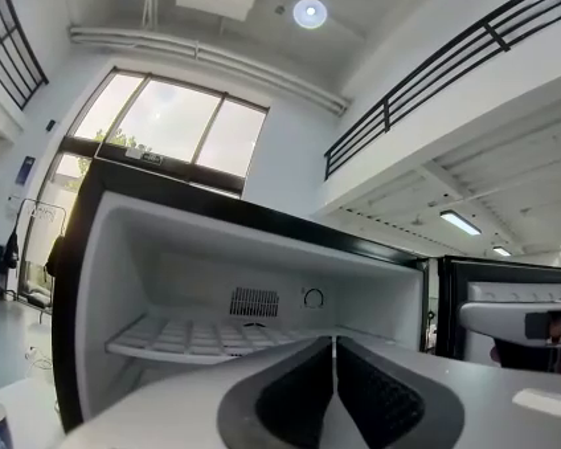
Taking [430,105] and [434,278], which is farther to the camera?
[430,105]

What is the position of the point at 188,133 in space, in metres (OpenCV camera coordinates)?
(-1.651, -1.582, 3.390)

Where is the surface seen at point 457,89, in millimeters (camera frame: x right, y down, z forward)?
(1485, -1288, 1166)

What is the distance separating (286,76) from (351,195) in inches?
104.80

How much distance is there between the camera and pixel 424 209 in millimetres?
2683

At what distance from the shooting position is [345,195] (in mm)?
2502

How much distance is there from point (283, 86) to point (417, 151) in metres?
3.099

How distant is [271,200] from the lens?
127.35 inches

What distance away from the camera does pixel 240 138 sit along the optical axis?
361.4 cm

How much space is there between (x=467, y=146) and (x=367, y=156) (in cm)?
117.0

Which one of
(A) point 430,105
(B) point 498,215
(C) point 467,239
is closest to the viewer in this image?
(A) point 430,105

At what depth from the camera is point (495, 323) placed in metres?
0.083

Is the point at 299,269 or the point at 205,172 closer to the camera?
the point at 299,269

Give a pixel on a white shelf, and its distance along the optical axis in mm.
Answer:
[193, 335], 226 mm

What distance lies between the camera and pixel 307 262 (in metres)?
0.248

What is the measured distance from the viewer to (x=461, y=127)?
106.1 centimetres

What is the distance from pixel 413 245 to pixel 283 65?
15.177 feet

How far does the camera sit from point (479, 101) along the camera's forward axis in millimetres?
927
